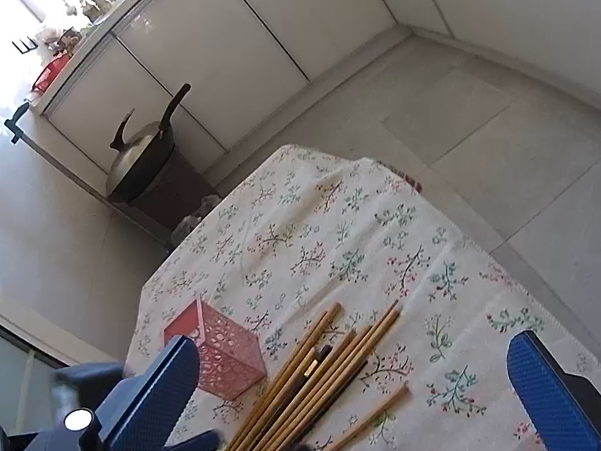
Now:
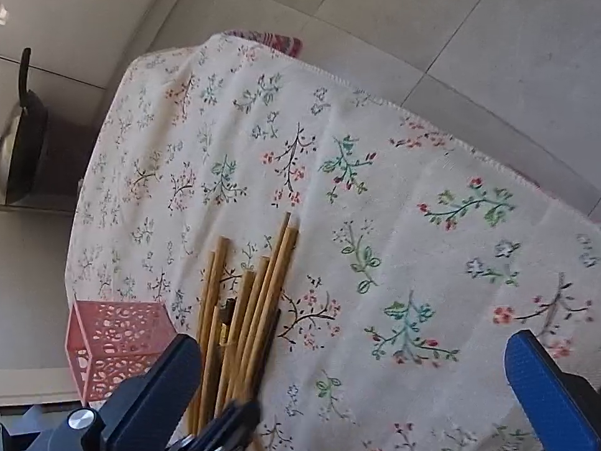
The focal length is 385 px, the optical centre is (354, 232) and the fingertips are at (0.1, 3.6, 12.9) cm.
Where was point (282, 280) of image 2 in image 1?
[376, 342]
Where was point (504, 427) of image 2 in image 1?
out of view
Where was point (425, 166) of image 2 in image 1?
[496, 293]
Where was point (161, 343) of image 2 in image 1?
[251, 360]
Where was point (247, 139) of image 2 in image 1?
[378, 244]
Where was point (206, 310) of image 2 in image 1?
[302, 349]
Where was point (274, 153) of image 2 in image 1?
[397, 260]
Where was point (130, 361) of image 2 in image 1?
[226, 359]
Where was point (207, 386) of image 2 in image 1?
[277, 404]
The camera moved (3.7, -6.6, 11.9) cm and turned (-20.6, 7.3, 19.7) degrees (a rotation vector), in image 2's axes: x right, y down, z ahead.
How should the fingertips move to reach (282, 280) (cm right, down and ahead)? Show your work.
Match in image 1: (376, 342)
Lens distortion: small
Corrected for the turn = (376, 342) rotated by (20.6, -7.3, -19.7) degrees = (339, 198)
Shift in y = 198 - 280 = -82 px
Pixels from centre = 198 - 232 = -34 px
Depth = (focal length × move down - pixels from centre × move ahead) / shift = (385 × (-6.6) - (-34) × 11.9) / (-82) = (-2541 - (-404.6)) / (-82) = -2136.4 / (-82) = 26.1 cm
Right of the camera = (x - centre x) × depth / focal length = (282 - 354) × 26.1 / 385 = -4.9 cm
Down from the camera = (y - centre y) × depth / focal length = (280 - 232) × 26.1 / 385 = 3.3 cm
From the fingertips = (right, down, depth) - fingertips = (-4.9, 3.3, 26.1) - (0.1, 3.6, 12.9) = (-5.0, -0.3, 13.2) cm
Between the fingers? no
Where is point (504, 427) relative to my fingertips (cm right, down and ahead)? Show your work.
Match in image 1: out of view, so can't triangulate
Depth ≈ 17.6 cm
Right of the camera ≈ 8.1 cm
Down from the camera ≈ 10.5 cm
From the fingertips = (right, down, depth) - fingertips = (8.1, 10.5, 17.6) - (0.1, 3.6, 12.9) = (8.0, 6.9, 4.7) cm
Between the fingers? no
